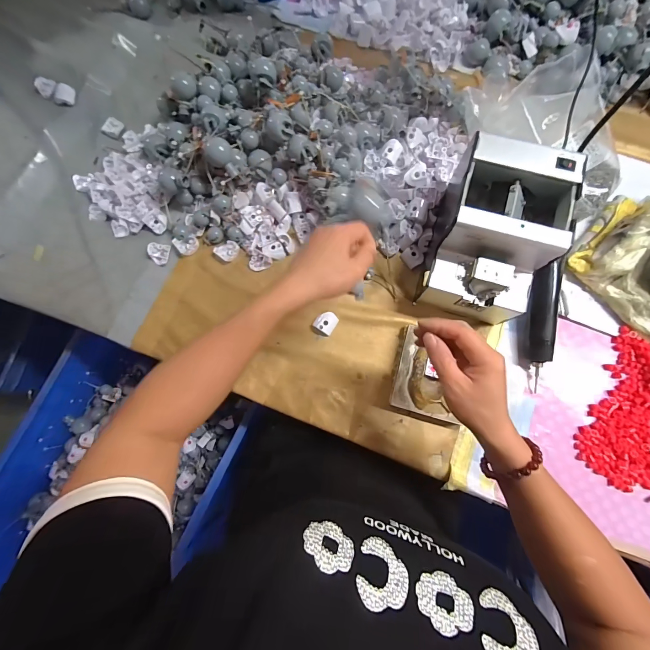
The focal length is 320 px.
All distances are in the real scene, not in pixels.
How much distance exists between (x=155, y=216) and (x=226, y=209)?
13.8 centimetres

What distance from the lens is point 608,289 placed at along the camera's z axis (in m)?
0.454

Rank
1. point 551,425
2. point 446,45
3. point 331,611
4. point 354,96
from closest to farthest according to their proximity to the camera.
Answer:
point 331,611
point 551,425
point 354,96
point 446,45

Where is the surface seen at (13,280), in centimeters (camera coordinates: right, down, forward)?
(-51.6, -7.4, 52.2)

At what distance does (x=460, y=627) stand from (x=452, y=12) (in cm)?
88.0

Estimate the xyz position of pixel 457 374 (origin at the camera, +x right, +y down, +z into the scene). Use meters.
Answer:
(0.118, 0.044, 0.281)

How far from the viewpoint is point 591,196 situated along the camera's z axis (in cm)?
49.0

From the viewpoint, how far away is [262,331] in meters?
0.299

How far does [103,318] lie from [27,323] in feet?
2.141

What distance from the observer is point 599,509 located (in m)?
0.422

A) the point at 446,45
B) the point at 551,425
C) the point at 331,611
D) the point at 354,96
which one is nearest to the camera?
the point at 331,611

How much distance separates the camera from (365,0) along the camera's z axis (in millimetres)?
609

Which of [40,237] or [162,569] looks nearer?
[162,569]

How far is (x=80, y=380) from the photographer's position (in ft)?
2.278

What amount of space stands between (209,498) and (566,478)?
0.568 meters

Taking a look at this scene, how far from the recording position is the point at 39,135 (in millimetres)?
585

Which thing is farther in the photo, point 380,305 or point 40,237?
point 40,237

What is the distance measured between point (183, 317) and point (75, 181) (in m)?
0.325

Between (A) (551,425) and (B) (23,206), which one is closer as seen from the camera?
(A) (551,425)

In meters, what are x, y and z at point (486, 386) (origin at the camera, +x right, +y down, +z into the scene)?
(0.140, 0.053, 0.273)

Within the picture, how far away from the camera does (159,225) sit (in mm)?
518

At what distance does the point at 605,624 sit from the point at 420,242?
43.9 centimetres

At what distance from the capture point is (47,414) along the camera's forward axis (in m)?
0.663
